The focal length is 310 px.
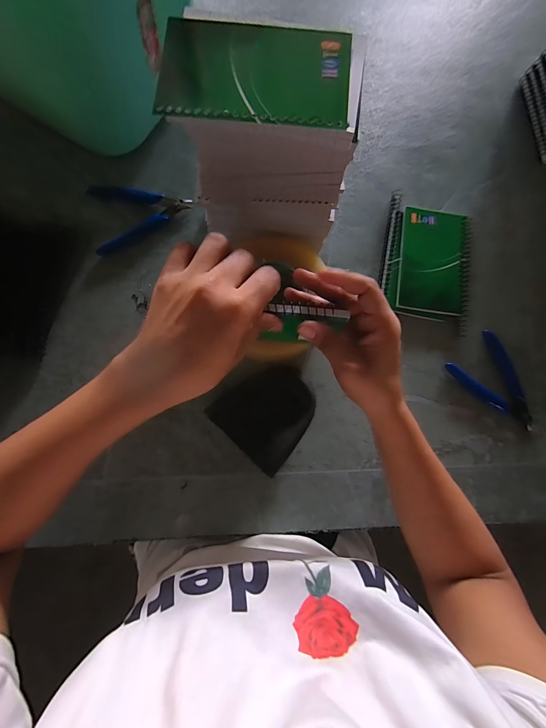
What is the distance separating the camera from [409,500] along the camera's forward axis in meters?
0.295

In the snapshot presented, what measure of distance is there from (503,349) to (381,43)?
1.501 ft

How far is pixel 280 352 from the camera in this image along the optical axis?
360 mm

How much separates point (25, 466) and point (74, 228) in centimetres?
31.2

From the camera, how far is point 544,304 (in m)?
0.390

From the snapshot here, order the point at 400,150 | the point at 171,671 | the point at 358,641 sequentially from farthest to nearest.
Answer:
the point at 400,150 → the point at 358,641 → the point at 171,671

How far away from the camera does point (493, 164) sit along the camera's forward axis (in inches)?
16.55

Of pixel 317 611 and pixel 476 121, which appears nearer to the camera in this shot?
pixel 317 611

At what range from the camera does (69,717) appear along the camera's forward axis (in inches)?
6.04

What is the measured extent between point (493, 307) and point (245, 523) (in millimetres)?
390

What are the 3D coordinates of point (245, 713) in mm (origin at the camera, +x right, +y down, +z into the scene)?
(-15, 186, 166)

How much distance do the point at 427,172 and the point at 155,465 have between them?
0.507m

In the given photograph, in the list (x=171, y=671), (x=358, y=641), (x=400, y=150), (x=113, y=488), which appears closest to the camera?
(x=171, y=671)

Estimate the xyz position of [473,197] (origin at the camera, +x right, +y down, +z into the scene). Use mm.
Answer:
(264, -219, 411)

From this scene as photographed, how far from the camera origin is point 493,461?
0.366 m

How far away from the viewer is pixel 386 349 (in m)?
0.242

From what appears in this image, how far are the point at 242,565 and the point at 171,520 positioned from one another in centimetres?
15.1

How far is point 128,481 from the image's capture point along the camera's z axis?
0.352 m

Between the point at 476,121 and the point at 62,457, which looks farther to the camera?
the point at 476,121

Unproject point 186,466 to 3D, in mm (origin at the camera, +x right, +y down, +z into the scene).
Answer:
(-99, 117, 357)

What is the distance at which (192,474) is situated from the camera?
1.167ft

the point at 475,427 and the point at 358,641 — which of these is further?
the point at 475,427

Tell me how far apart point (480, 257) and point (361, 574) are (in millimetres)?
380
